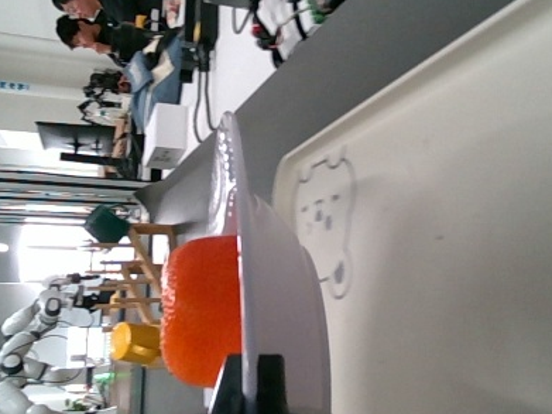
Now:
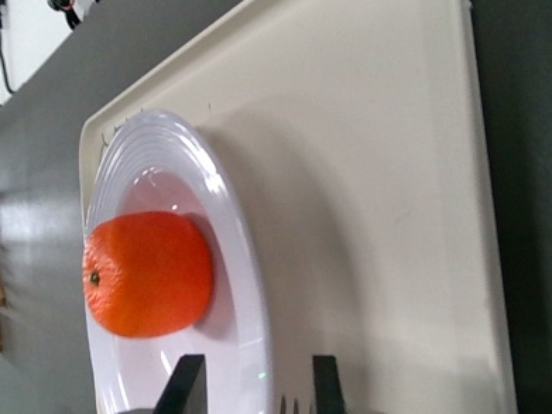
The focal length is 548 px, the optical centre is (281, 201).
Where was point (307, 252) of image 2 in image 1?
[549, 323]
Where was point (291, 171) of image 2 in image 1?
[532, 222]
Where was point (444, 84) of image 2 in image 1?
out of view
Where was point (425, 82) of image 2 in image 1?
out of view
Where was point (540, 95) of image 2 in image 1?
out of view
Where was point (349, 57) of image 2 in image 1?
out of view
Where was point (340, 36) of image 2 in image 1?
out of view
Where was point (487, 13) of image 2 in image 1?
out of view
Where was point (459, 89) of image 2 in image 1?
out of view
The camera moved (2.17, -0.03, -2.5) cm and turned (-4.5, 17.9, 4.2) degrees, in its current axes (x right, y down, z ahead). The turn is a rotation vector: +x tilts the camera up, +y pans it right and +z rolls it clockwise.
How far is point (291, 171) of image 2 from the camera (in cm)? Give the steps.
Same point in image 1: (532, 222)
Lens distortion: small
Corrected for the turn = (532, 222) rotated by (4.5, -17.9, -4.2) degrees = (345, 168)
Shift in x = 345 - 291 = 54 px
Pixels from centre = 345 - 281 = 64 px
Depth = (focal length * move right - pixels from centre * move ahead) / shift = (548 * 2.17 - 64 * (-2.5)) / 54 = (1189.16 - (-160)) / 54 = 1349.16 / 54 = 25.0 cm
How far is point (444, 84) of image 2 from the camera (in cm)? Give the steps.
Same point in image 1: out of view, so can't triangulate
Depth: about 17.8 cm
